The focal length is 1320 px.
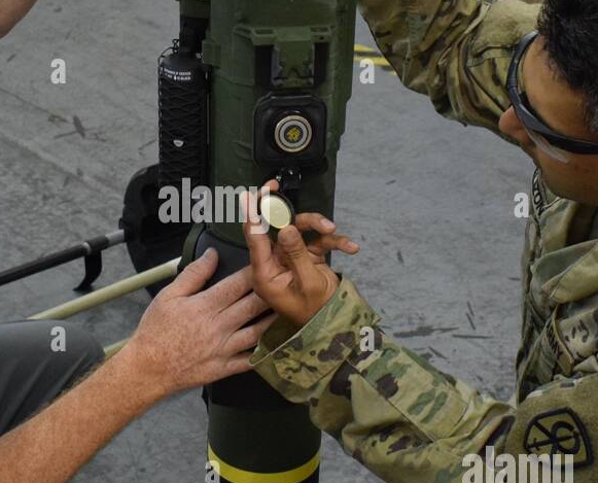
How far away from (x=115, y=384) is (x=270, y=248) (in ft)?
1.03

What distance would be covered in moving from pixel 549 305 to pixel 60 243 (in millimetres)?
2100

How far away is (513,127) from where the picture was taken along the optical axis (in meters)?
2.20

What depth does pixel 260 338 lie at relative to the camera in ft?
6.81

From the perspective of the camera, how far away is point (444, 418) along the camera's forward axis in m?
2.11

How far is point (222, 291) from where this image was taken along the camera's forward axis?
6.63 ft

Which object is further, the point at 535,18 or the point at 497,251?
the point at 497,251

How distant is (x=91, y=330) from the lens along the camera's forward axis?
12.1ft

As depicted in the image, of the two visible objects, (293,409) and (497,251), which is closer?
(293,409)

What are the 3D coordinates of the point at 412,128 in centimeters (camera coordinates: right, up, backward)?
(41, 41, -478)

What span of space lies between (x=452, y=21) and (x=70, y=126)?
8.25 feet

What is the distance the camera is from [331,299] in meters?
2.03

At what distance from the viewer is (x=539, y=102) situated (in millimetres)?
2019

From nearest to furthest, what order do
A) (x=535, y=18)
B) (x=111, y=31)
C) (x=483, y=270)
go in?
1. (x=535, y=18)
2. (x=483, y=270)
3. (x=111, y=31)

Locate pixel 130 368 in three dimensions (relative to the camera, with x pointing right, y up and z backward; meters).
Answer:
(-0.26, -0.19, -1.99)

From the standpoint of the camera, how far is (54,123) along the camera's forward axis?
4.77 meters

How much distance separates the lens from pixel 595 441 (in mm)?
1998

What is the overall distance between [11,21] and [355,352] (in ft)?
3.64

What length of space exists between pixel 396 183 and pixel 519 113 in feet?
7.75

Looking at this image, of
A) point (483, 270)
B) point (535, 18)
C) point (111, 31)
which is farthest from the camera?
point (111, 31)

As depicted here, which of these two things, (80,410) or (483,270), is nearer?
(80,410)

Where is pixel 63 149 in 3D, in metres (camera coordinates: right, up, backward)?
(-0.83, 0.32, -4.59)

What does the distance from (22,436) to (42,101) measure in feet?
10.1
